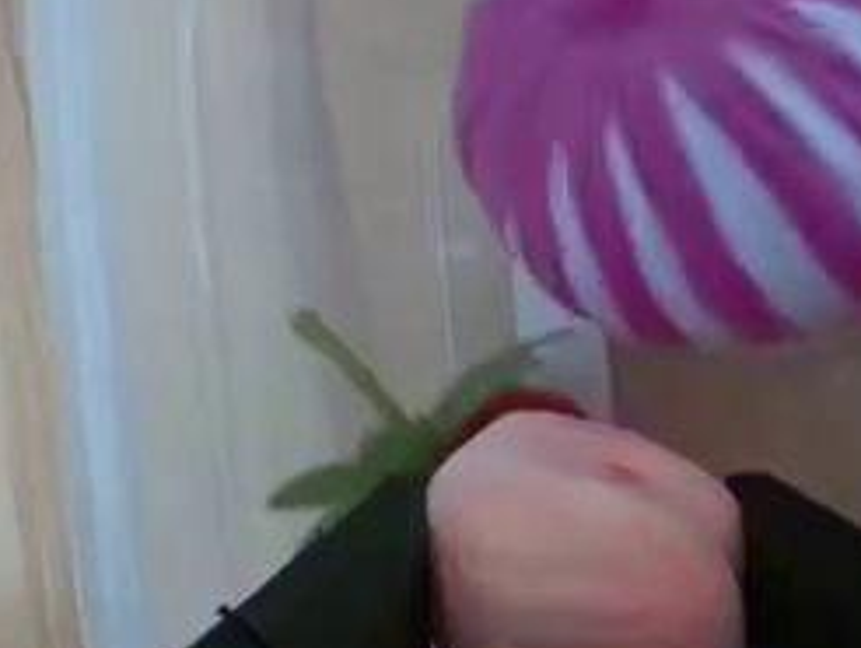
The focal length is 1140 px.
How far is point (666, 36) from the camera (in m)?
0.099
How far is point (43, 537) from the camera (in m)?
0.187
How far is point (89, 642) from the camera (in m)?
0.183
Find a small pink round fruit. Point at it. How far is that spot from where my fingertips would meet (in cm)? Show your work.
Where the fingertips would meet: at (575, 523), depth ≈ 10.9 cm
Small pink round fruit: at (582, 520), depth ≈ 9.0 cm
Forward = object depth - fingertip depth = 9.0 - 10.9 = -1.9 cm
Right of the fingertips ≈ -0.1 cm
Down from the fingertips ≈ -0.4 cm
Total distance = sqrt(forward^2 + right^2 + down^2) = sqrt((-1.9)^2 + (-0.1)^2 + (-0.4)^2) = 1.9 cm
